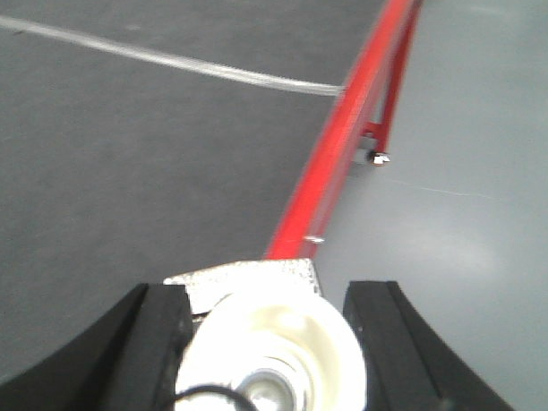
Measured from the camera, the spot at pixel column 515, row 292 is 130.4 cm away.
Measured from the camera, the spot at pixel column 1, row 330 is 48.0 cm away.
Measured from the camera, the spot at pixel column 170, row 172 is 62.2 cm away.
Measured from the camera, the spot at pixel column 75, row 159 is 64.4 cm away.
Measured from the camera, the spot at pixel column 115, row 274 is 52.1 cm away.
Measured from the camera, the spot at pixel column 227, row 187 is 60.2 cm away.
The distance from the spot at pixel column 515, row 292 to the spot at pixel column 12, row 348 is 127.7 cm.
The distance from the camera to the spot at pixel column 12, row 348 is 46.3 cm.
